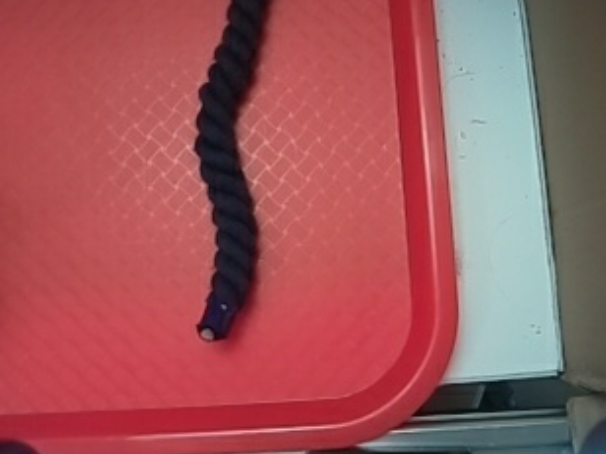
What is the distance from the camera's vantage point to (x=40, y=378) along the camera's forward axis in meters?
0.28

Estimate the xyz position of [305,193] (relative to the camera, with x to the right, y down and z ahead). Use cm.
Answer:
(0.1, -1.5, 29.1)

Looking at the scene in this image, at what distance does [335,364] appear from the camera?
0.28 metres

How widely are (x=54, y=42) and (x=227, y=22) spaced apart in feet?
0.27

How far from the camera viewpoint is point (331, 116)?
11.59 inches

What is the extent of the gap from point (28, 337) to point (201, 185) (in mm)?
103

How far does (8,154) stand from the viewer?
11.60 inches

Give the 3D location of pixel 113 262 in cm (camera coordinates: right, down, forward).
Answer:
(-8.5, 1.6, 28.8)

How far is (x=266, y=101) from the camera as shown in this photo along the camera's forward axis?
29.5 cm

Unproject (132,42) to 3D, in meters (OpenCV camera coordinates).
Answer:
(-0.078, -0.085, 0.299)

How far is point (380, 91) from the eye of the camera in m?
0.30

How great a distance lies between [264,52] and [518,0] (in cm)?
12.1

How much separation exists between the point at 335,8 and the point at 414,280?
129 millimetres

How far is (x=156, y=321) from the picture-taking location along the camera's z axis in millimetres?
286

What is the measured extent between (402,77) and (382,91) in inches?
0.42

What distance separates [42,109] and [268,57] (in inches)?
4.20

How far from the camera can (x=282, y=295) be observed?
0.29 m

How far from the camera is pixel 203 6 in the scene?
0.986 feet
